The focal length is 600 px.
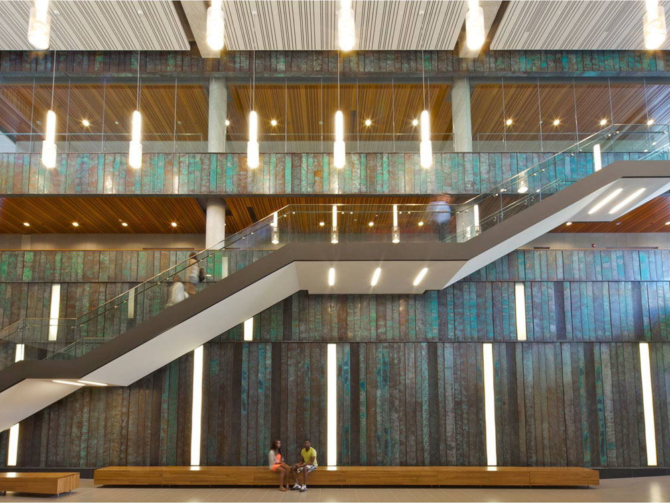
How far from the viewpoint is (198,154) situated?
15855 mm

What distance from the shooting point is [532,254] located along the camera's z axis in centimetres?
1551

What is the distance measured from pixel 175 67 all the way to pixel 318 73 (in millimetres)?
3878

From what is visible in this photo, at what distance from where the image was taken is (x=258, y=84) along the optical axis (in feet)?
54.6

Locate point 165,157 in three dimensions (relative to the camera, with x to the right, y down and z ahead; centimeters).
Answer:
(-446, -247, 1582)

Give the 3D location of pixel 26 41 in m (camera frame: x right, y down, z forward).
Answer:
(-7.80, -5.31, 15.15)

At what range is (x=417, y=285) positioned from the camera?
14401mm

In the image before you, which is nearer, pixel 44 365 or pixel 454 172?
pixel 44 365

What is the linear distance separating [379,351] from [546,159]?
6.14 metres

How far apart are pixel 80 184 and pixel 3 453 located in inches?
267

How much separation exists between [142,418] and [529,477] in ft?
29.5

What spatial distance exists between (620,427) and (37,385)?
13.4 m

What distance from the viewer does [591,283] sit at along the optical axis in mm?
15281

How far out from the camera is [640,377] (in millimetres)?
14727

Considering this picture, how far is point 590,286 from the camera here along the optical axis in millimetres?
15265

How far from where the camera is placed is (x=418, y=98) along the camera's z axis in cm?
1728

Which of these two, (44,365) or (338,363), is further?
(338,363)

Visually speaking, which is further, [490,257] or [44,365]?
[490,257]

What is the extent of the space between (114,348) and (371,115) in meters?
10.0

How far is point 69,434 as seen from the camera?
47.3 feet

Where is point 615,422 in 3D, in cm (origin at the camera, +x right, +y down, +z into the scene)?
(677, 413, 1449)
